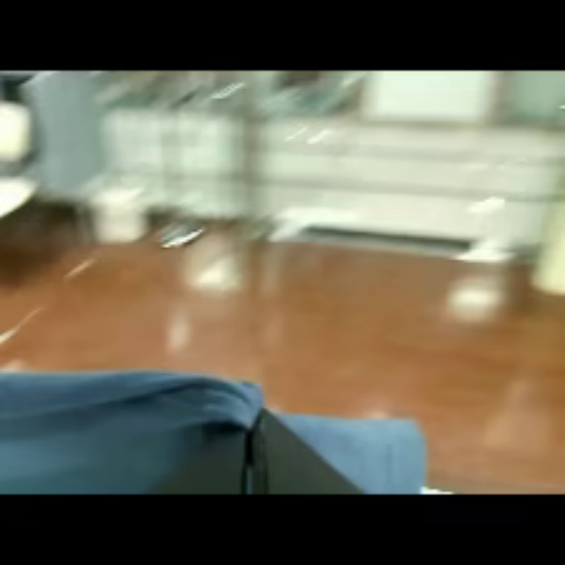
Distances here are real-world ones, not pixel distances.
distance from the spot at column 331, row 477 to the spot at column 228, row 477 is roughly 2.5 centimetres
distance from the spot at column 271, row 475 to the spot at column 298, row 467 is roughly 0.8 centimetres
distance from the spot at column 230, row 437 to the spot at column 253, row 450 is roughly 0.9 centimetres
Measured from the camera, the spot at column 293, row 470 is 14.3 centimetres away.
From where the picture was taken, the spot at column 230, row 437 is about 16.7 centimetres away.
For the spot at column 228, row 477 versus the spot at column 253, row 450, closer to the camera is the spot at column 228, row 477.
